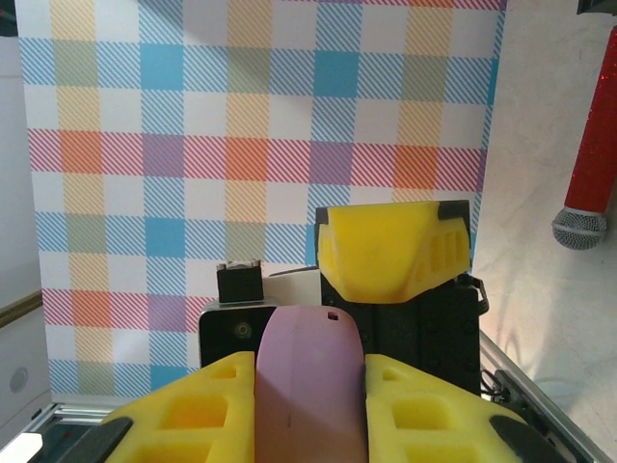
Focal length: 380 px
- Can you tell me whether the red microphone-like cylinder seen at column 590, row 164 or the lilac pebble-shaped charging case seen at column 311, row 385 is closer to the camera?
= lilac pebble-shaped charging case
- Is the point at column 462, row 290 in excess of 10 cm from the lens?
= Yes
